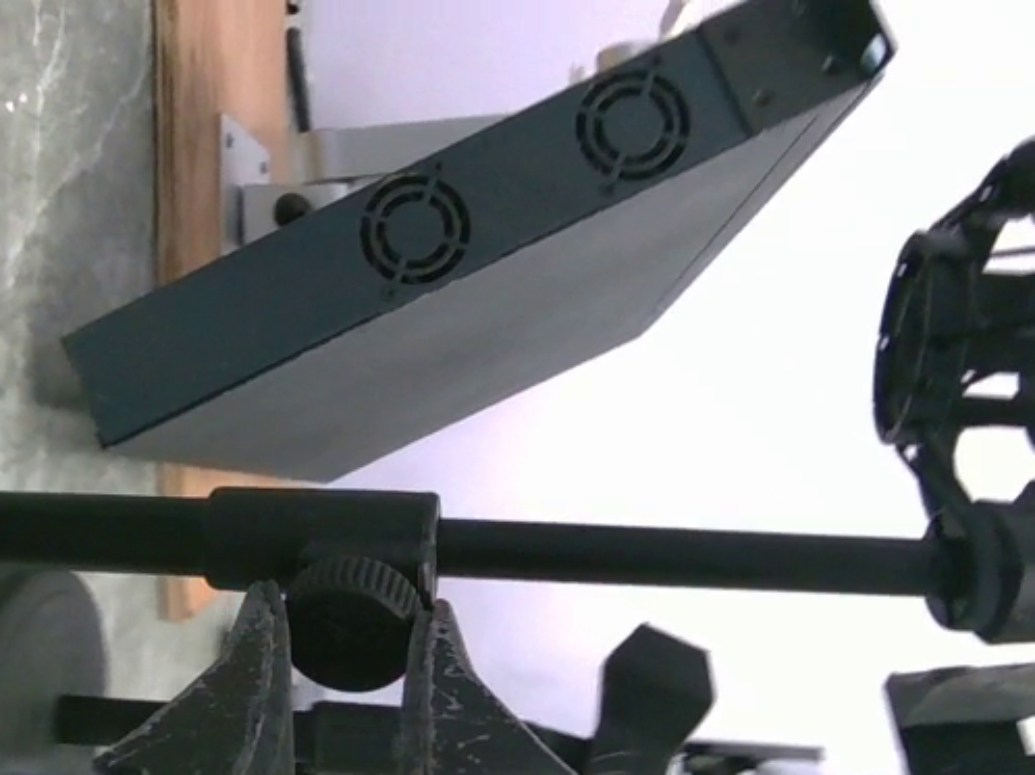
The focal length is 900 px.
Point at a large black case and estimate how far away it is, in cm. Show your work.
Pixel: (508, 258)
Edge pixels: (117, 450), (873, 79)
Apparent size = sqrt((873 - 117)^2 + (450 - 79)^2) = 842 px
Real size ≈ 28.1 cm
Distance from the camera = focal length * real size / apparent size = 900 * 28.1 / 842 = 30.0 cm
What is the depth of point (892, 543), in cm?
14.7
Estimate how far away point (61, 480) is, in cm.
35.2
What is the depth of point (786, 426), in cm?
85.9
